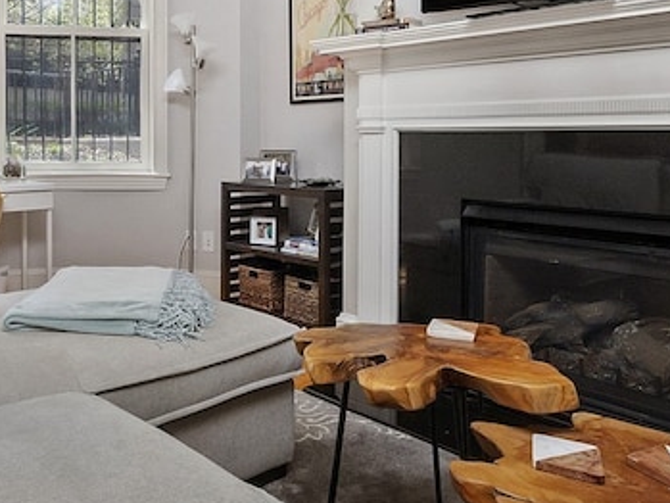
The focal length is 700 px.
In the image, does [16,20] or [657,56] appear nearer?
[657,56]

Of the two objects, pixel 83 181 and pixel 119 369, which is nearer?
pixel 119 369

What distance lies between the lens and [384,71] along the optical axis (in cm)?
288

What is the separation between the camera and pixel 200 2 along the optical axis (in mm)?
4133

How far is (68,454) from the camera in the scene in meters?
1.14

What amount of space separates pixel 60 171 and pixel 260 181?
136cm

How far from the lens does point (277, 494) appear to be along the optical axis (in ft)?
6.30

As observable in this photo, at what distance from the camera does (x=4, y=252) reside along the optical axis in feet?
13.4

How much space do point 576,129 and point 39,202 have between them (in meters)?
2.84

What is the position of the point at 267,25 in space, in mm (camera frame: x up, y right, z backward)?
(1389, -414, -4141)

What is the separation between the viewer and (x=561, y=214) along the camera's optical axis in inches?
96.4

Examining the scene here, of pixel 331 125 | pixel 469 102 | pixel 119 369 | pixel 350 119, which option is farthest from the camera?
pixel 331 125

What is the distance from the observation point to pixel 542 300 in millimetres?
2598

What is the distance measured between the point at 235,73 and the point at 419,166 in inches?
70.1

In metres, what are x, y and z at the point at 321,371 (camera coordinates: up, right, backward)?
(-0.25, -0.03, -1.54)

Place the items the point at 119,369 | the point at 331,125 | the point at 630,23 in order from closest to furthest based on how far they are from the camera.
1. the point at 119,369
2. the point at 630,23
3. the point at 331,125

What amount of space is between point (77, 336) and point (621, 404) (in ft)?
5.65

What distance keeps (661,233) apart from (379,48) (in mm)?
1246

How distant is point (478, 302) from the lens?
107 inches

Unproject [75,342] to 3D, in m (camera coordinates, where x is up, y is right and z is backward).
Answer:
(-0.22, -0.63, -1.67)

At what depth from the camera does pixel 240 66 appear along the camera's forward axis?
4.13 meters

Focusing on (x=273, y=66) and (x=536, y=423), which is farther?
(x=273, y=66)

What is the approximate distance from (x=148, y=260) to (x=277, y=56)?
1.51 m
